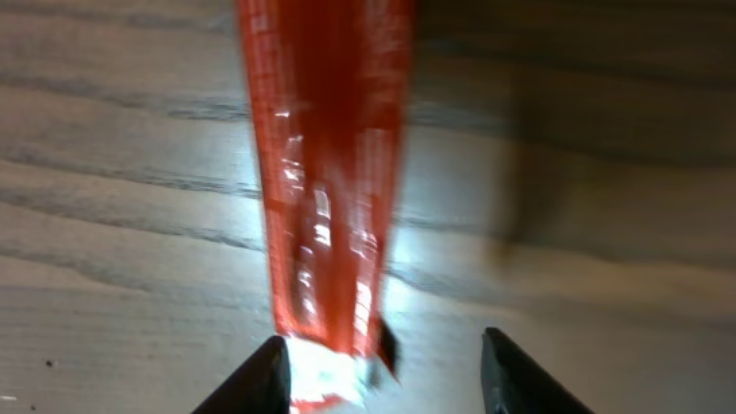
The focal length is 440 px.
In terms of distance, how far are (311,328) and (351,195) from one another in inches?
1.59

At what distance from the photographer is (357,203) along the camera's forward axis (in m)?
0.095

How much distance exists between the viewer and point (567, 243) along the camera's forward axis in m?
0.101

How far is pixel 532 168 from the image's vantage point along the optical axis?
9.2 centimetres

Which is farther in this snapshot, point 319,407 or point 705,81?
point 319,407

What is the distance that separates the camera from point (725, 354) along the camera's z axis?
4.61 inches

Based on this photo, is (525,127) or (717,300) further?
(717,300)

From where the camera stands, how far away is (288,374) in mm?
96

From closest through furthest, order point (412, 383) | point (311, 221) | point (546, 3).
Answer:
1. point (546, 3)
2. point (311, 221)
3. point (412, 383)

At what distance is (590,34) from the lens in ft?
0.254

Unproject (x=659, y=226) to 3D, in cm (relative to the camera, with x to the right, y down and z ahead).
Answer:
(6.7, 0.4, 9.7)

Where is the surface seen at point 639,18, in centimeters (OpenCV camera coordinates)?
(4.8, -3.3, 7.5)

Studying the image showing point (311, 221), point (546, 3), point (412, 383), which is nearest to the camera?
point (546, 3)

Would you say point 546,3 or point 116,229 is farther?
point 116,229

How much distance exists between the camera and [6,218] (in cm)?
10.8

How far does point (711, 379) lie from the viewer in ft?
0.403

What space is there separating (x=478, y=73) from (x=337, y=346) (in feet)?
0.251

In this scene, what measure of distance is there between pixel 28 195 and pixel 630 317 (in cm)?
15.3

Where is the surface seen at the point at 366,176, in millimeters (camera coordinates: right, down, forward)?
(0, -6, 92)

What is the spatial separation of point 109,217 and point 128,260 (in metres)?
0.013

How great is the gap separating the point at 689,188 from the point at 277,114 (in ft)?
0.289

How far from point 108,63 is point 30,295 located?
7.7 centimetres

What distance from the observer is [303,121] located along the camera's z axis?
86 mm
